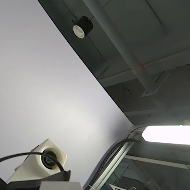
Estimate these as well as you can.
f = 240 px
Operator: I want to know how far pixel x=68, y=187 is from the camera.
(A) 40 millimetres
(B) 115 millimetres
(C) 68 millimetres
Robot: B
Operator: What's the depth of pixel x=82, y=96 in this frame?
(A) 1428 millimetres
(B) 921 millimetres
Robot: B
Operator: How far does pixel x=51, y=136 lie from the point of view of this shot?
(A) 444 millimetres
(B) 1601 millimetres
(C) 843 millimetres
(D) 234 millimetres
Robot: C
Operator: Estimate the depth separation of pixel x=134, y=68 relative to pixel x=177, y=136.
(A) 1889 millimetres
(B) 1025 millimetres
Robot: A
Operator: What's the depth of pixel x=150, y=82 in this frame?
(A) 1383 millimetres
(B) 2741 millimetres
Robot: B
Operator: Quick one: depth of pixel x=92, y=10?
(A) 2450 millimetres
(B) 1540 millimetres
Robot: A
Operator: Taking depth into account, what's the distance between pixel x=82, y=96 and pixel x=68, y=187?
(A) 1167 millimetres
(B) 807 millimetres
(C) 386 millimetres
(D) 558 millimetres
Robot: B
